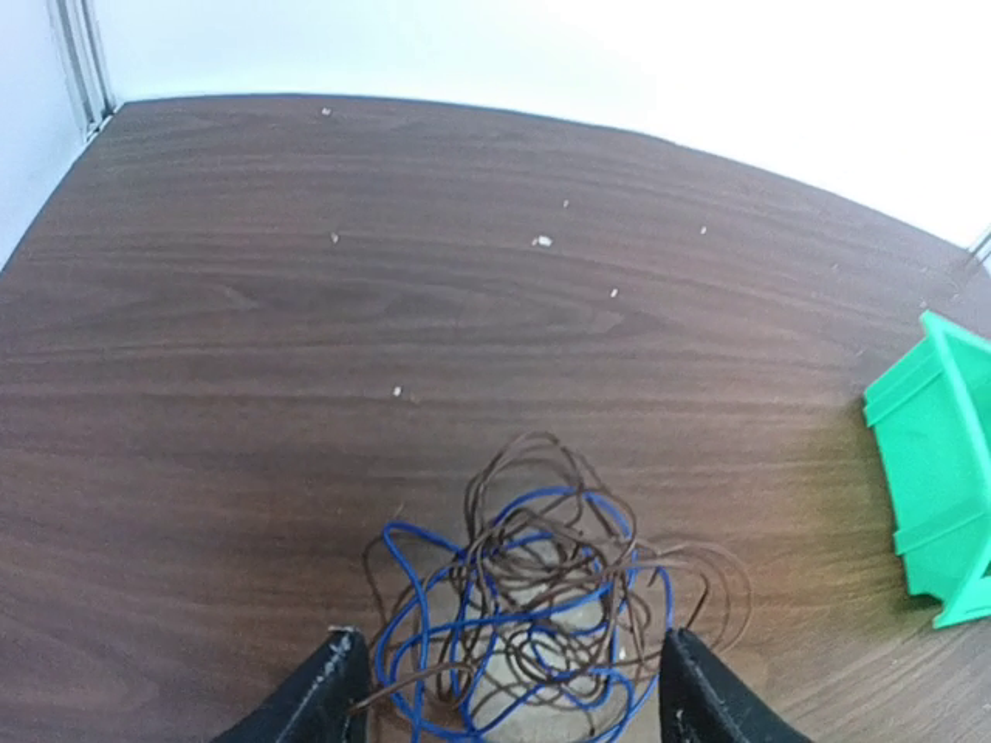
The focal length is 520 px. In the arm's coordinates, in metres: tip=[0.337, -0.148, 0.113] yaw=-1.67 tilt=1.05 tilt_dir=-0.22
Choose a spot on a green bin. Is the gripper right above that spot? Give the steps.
Green bin: pixel (926, 410)
Going straight down, the gripper lands at: (457, 679)
Offset right in the image ~ 0.265 m
Offset up in the image ~ 0.122 m
Image right, in the arm's axes = (cos(yaw), sin(yaw)) = (cos(-1.67), sin(-1.67)) = (-0.099, -0.995)
Image up, in the arm's axes = (-sin(yaw), cos(yaw)) = (0.995, -0.099)
Move = offset right * image right + offset up * image up = 0.265 * (-0.099, -0.995) + 0.122 * (0.995, -0.099) = (0.095, -0.276) m
Target = tip + move = (0.337, -0.148) + (0.095, -0.276) = (0.432, -0.424) m
Distance to move = sqrt(0.095**2 + (-0.276)**2) = 0.292 m
Lined up (within 0.02 m)? 0.292 >= 0.02, so no
